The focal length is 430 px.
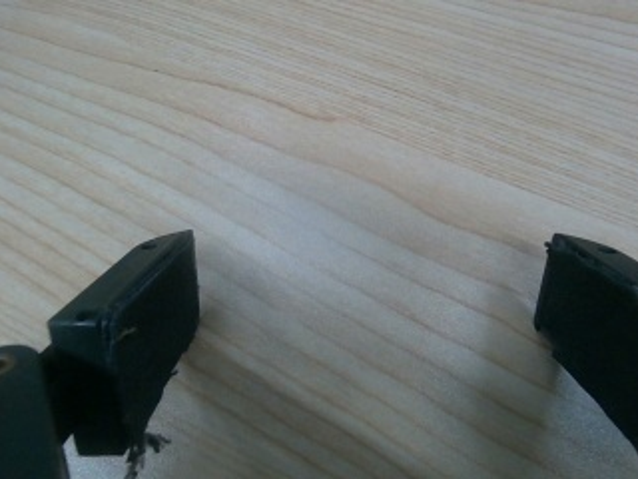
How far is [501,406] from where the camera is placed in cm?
9.5

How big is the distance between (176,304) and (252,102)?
0.077 metres

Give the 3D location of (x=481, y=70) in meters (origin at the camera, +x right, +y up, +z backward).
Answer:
(0.053, 0.055, -0.140)

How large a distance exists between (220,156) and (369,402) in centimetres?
7.8

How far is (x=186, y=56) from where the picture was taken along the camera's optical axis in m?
0.144

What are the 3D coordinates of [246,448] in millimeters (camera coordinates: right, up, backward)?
(-15, -44, -92)

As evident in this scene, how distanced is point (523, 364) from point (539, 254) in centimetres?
3.0

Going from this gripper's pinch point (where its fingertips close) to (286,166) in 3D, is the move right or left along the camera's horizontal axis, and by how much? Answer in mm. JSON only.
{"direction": "left", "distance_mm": 20}

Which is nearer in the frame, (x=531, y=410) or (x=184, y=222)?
(x=531, y=410)

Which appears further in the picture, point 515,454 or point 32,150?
point 32,150

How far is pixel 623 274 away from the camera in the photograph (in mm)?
70

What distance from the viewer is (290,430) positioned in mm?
93

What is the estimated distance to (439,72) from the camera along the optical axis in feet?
0.459

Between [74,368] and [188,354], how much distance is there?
0.040 meters

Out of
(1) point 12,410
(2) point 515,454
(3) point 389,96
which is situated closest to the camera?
(1) point 12,410

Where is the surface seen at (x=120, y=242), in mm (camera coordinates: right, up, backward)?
(-52, -1, -114)

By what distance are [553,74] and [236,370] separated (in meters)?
0.133

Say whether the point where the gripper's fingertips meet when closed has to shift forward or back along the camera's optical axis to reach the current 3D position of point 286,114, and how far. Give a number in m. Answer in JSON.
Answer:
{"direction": "forward", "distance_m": 0.020}

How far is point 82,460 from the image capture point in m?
0.081

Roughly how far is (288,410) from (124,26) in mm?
139

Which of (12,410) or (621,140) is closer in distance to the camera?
(12,410)

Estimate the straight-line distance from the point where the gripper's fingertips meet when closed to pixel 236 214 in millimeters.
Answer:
35

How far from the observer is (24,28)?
0.495 feet

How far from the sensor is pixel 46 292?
0.354 ft

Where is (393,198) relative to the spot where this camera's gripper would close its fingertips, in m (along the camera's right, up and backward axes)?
(0.010, 0.018, -0.007)

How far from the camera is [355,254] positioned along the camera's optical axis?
0.112m

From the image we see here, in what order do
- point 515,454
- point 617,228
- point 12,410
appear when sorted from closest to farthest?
1. point 12,410
2. point 515,454
3. point 617,228
